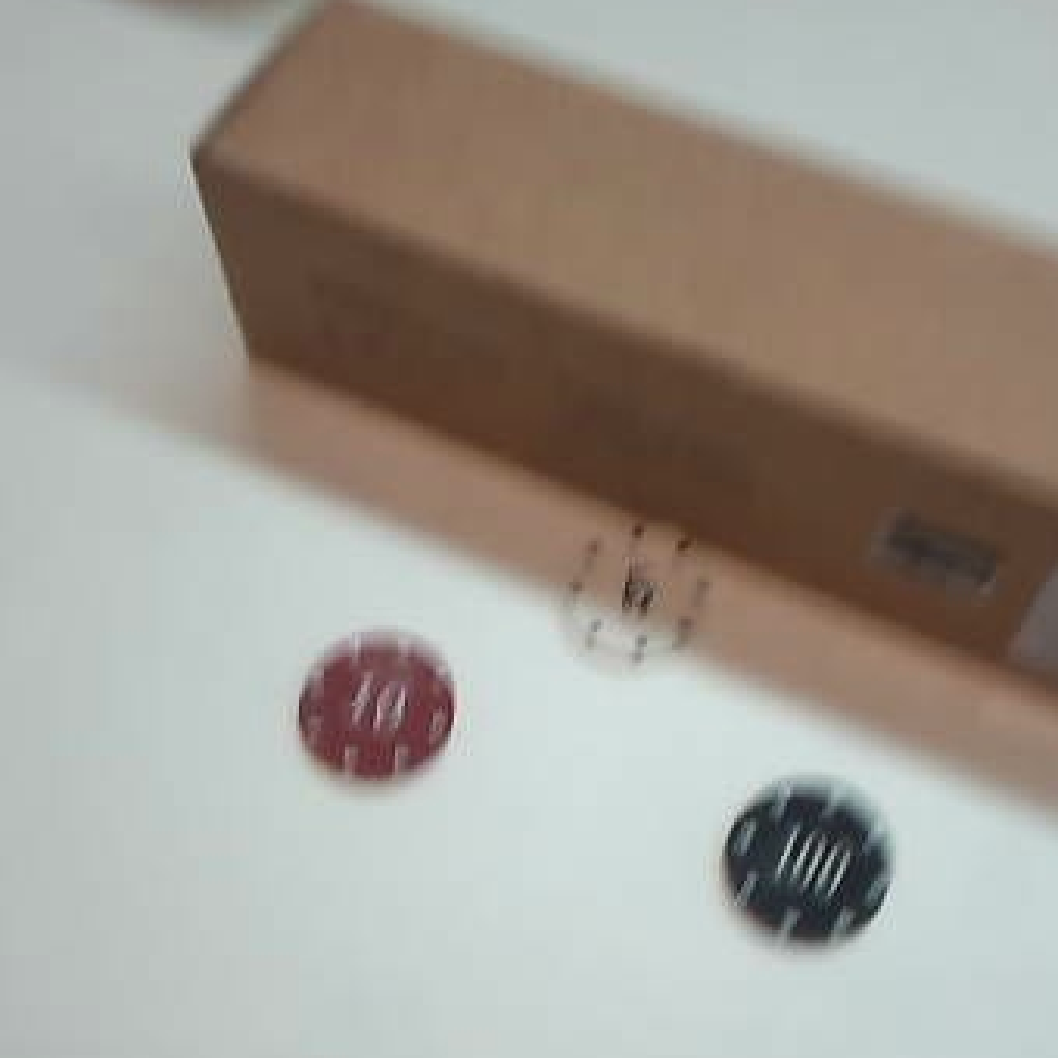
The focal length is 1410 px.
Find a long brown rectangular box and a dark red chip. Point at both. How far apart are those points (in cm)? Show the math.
Long brown rectangular box: at (860, 378), depth ≈ 30.0 cm
Dark red chip: at (378, 707), depth ≈ 34.6 cm
Gap across the image ≈ 12.9 cm
Depth gap = 34.6 − 30.0 = 4.6 cm
Total distance = √(gap across the image² + depth gap²) = √(12.9² + 4.6²) = 13.7 cm
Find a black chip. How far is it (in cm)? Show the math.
Pixel: (813, 857)
Edges: (747, 805), (866, 923)
Size in the image = √((866 − 747)² + (923 − 805)²) = 168 px
Real size ≈ 3.9 cm
Depth = focal length × real size ÷ size in the image = 1410 × 3.9 ÷ 168 = 32.7 cm
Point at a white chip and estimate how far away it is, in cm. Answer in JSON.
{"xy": [633, 592], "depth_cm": 35.8}
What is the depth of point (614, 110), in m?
0.328
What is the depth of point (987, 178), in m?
0.408
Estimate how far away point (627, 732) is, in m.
0.344
